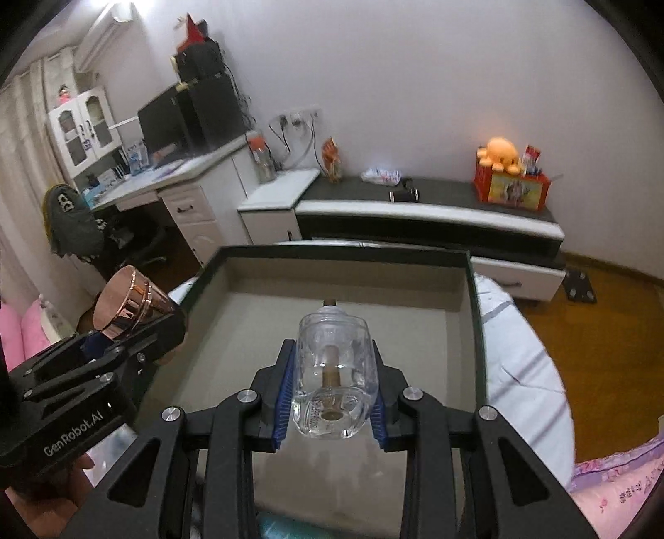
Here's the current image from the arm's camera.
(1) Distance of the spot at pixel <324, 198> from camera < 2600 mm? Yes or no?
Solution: yes
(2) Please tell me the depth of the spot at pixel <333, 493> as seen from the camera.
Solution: I'd say 143 mm.
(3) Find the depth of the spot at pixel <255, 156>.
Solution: It's about 1172 mm away.
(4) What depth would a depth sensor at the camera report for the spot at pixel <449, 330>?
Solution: Depth: 222 mm.
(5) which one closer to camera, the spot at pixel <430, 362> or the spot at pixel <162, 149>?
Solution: The spot at pixel <430, 362> is closer to the camera.
